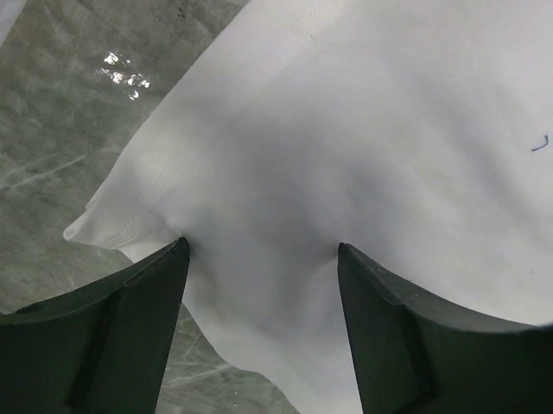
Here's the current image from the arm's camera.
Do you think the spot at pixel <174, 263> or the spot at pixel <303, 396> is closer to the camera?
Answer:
spot at pixel <174, 263>
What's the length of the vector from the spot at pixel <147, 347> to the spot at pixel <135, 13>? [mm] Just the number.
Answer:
111
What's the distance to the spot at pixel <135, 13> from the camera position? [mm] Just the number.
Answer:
115
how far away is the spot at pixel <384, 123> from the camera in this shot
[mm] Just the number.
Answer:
132
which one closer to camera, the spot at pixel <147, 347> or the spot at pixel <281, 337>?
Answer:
spot at pixel <147, 347>
